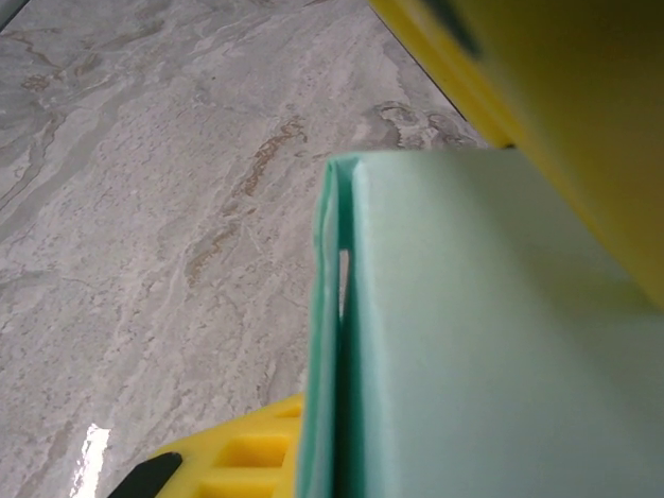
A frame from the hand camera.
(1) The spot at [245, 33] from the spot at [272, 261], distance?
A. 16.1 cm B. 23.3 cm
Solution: B
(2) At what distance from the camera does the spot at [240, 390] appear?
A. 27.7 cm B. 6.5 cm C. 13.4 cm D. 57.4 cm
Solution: C
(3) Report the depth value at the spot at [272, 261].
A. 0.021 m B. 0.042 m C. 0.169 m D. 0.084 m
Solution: C
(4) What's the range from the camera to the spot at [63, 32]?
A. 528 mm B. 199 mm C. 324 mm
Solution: C
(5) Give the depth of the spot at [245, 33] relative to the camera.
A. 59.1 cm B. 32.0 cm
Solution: B
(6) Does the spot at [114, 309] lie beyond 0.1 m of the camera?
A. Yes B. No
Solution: A
